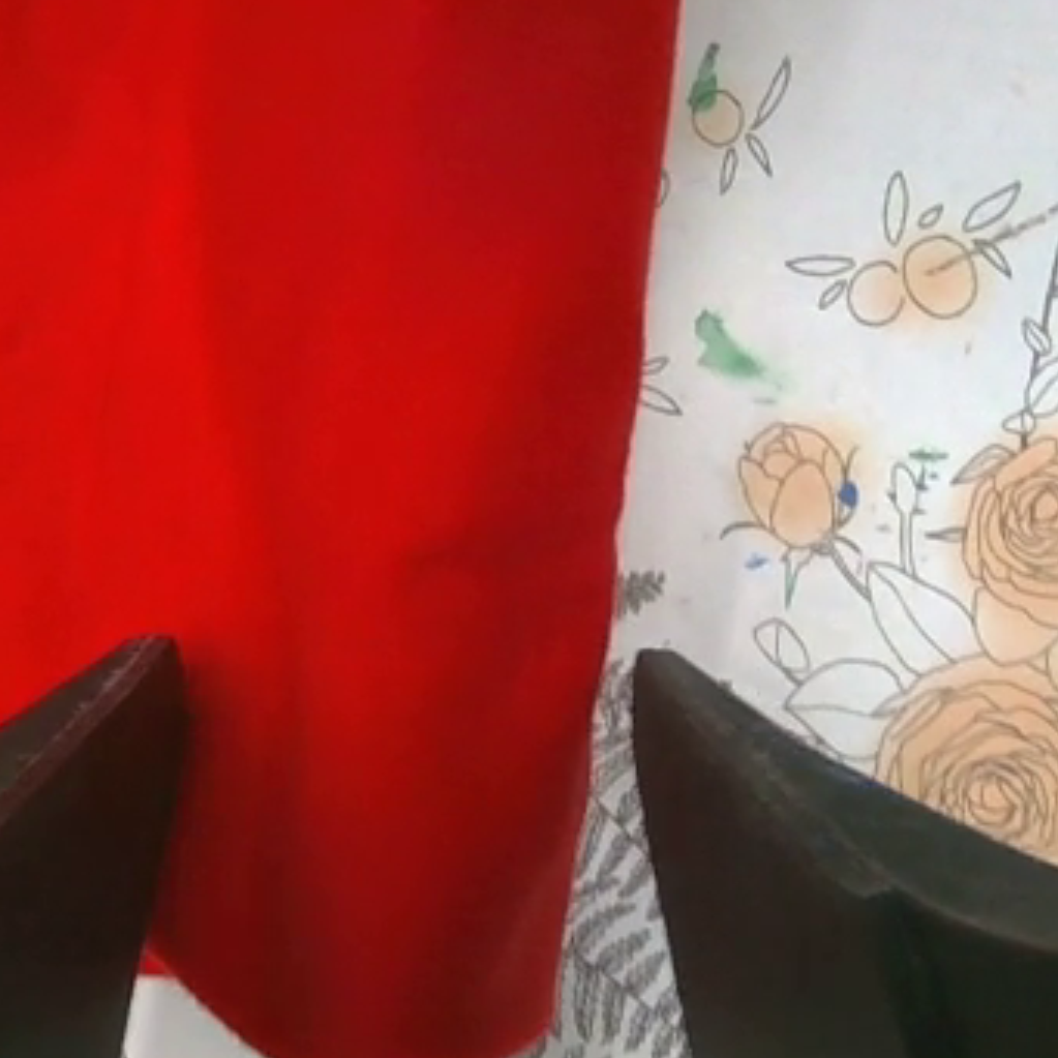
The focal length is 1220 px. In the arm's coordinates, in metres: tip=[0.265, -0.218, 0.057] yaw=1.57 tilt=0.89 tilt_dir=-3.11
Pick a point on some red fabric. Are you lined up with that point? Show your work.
Red fabric: at (150, 265)
Spot straight below the gripper: (401, 673)
Offset right in the image ≈ -0.037 m
Offset up in the image ≈ 0.054 m
Image right, in the arm's axes = (cos(yaw), sin(yaw)) = (cos(1.57), sin(1.57)) = (0.001, 1.000)
Image up, in the arm's axes = (-sin(yaw), cos(yaw)) = (-1.000, 0.001)
Move = offset right × image right + offset up × image up = -0.037 × (0.001, 1.000) + 0.054 × (-1.000, 0.001) = (-0.054, -0.037) m
New position = tip + move = (0.265, -0.218) + (-0.054, -0.037) = (0.211, -0.255) m
Length of the move = √((-0.054)² + (-0.037)²) = 0.065 m
Lined up (within 0.02 m)? 0.065 ≥ 0.02, so no
